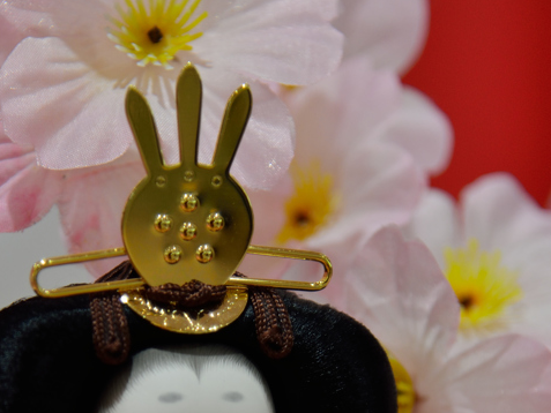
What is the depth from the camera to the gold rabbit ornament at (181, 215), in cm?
65.5
